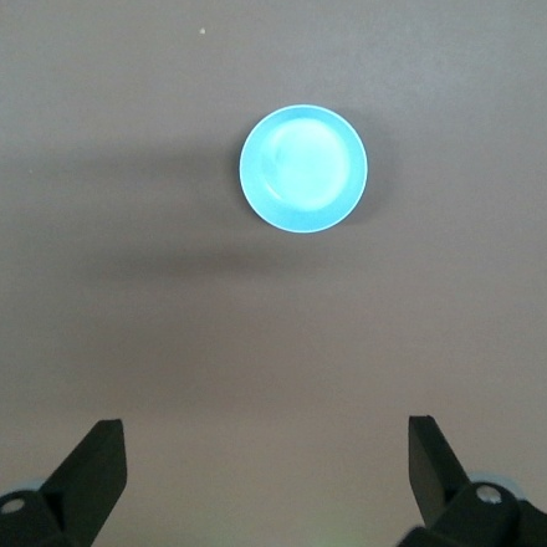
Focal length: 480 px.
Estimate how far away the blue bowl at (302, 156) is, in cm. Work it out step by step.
Real size ≈ 12.5 cm
Opposite edges: (240, 168), (367, 168)
Size in pixels = 367 - 240 = 127 px
Depth = focal length · real size / size in pixels = 480 · 12.5 / 127 = 47.2 cm
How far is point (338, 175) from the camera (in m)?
0.49
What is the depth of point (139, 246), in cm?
52.6
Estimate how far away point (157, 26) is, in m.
0.46
